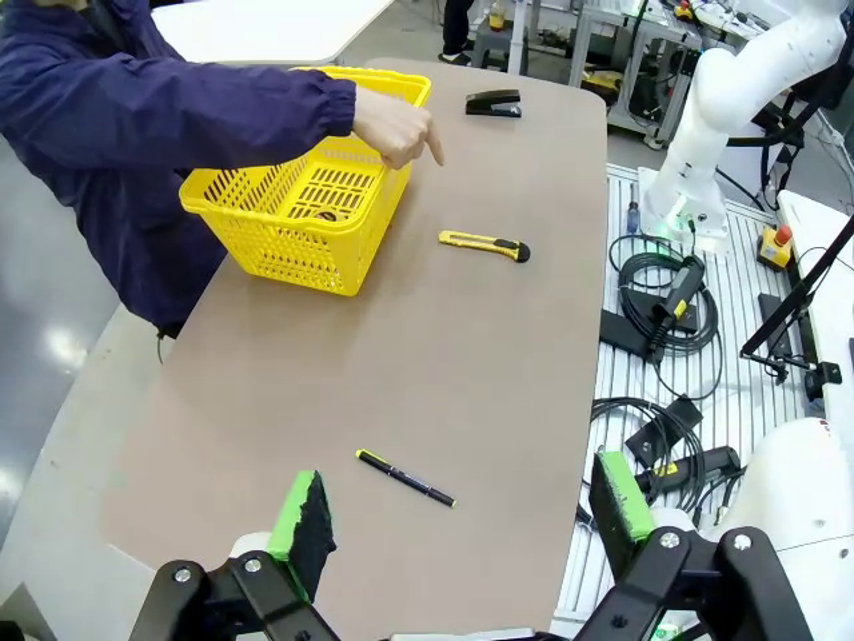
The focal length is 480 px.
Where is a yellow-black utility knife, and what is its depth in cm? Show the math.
Location: (483, 243)
Opposite edges: (438, 237), (528, 254)
Apparent span = sqrt((528 - 438)**2 + (254 - 237)**2) = 92 px
True span ~ 14.4 cm
Distance from the camera = focal length * true span / apparent span = 480 * 14.4 / 92 = 75.1 cm
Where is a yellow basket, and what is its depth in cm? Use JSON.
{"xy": [310, 180], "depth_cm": 82.8}
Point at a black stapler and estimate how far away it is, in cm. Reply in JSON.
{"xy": [494, 102], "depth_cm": 92.9}
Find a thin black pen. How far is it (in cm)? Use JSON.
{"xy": [403, 478], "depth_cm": 55.3}
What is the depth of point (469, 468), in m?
0.57
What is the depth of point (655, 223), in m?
0.97
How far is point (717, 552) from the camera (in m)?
0.09
